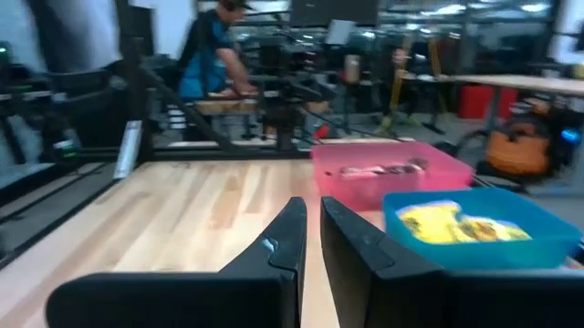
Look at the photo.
offset from gripper axis to the teal bin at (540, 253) - right: 0.255 m, down: 0.145 m
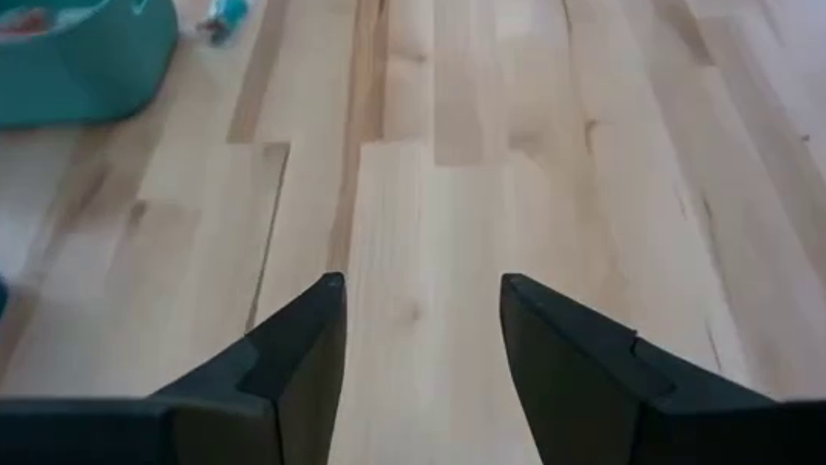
offset from gripper axis to the teal bin at (74, 73) - left: 0.187 m, up: 0.030 m
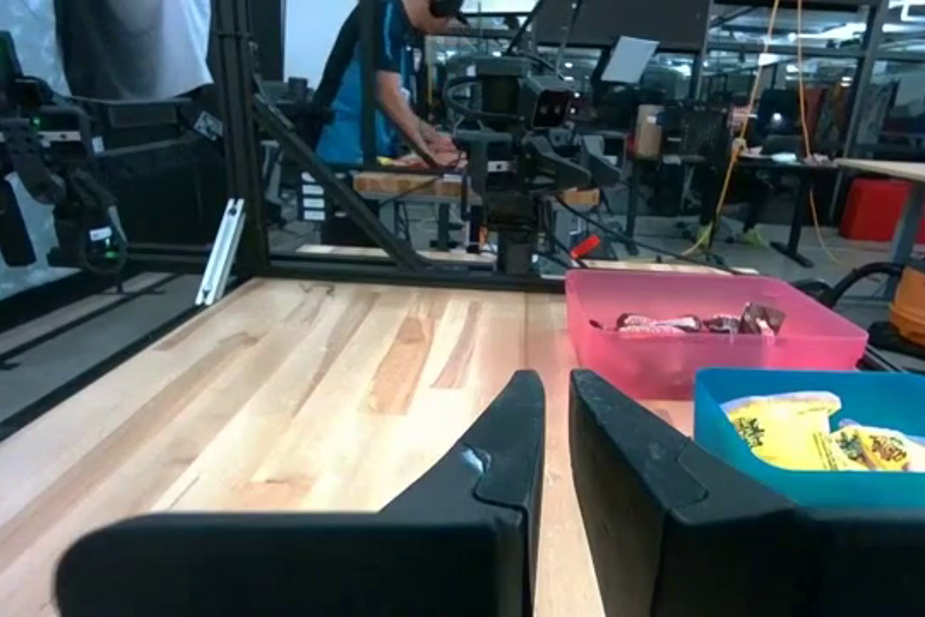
offset from gripper axis to the teal bin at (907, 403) - right: 0.283 m, down: 0.158 m
